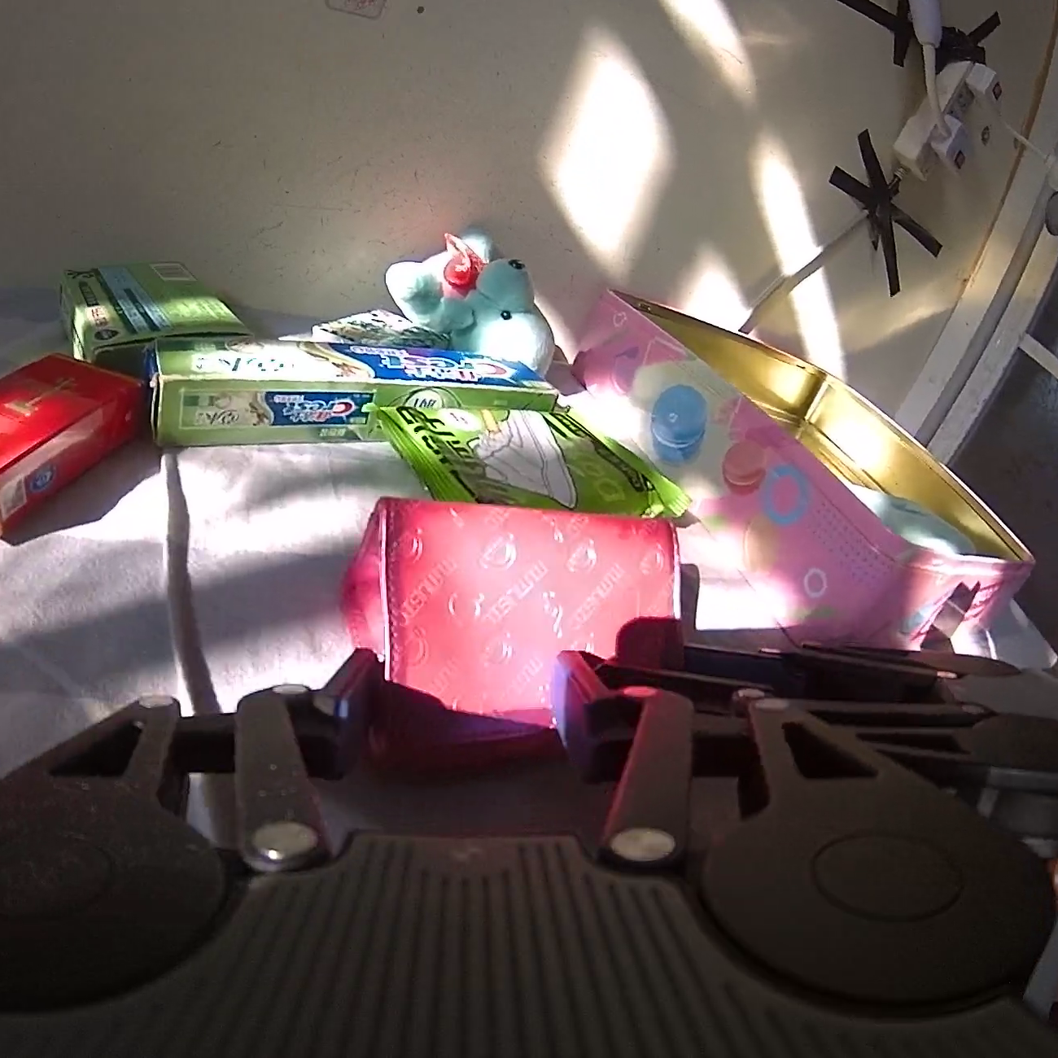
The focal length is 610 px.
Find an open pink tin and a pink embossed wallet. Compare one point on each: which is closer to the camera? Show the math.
Open pink tin: at (788, 456), depth: about 25.4 cm
Pink embossed wallet: at (519, 587), depth: about 15.4 cm
Depths: 15.4 < 25.4
Answer: pink embossed wallet
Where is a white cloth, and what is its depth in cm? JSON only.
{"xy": [31, 587], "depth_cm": 14.7}
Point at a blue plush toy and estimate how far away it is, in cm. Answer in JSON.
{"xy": [478, 298], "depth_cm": 32.9}
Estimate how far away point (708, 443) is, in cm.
30.4
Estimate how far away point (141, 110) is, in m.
0.255
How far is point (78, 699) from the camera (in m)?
0.129
